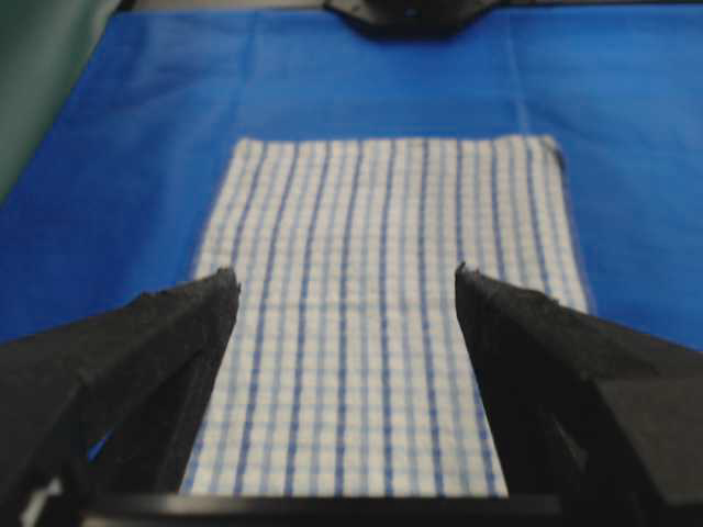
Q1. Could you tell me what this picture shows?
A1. A striped cloth lies flat on a blue surface, with two dark gripper fingers reaching in from the sides.

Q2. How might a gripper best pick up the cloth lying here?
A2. Pinch it by an edge or corner.

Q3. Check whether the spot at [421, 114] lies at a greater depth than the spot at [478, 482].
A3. yes

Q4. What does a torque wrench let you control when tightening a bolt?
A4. How much turning force is applied.

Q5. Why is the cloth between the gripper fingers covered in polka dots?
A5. It isn't; it has stripes.

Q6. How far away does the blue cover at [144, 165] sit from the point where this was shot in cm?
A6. 58.2

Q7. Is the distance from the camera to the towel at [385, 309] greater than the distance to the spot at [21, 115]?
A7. no

